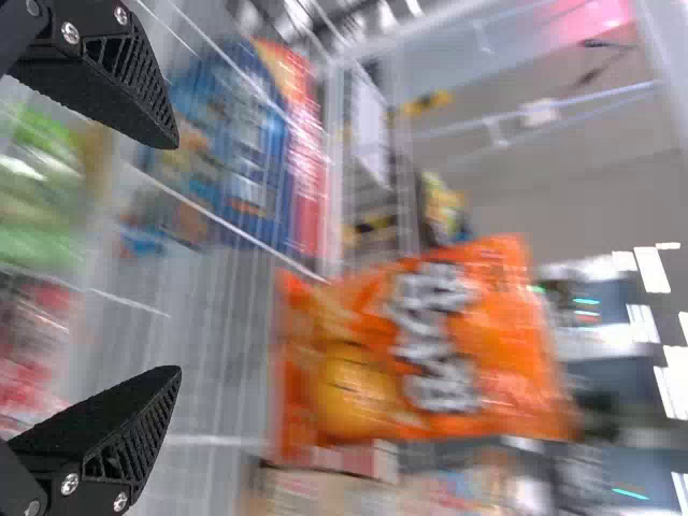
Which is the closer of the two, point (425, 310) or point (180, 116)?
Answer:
point (425, 310)
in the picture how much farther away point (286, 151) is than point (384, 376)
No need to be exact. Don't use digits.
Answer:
eighteen centimetres
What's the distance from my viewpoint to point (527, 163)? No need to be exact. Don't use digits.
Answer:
one hundred seventy-one centimetres
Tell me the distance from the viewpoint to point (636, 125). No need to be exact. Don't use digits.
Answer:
one hundred fifty-two centimetres
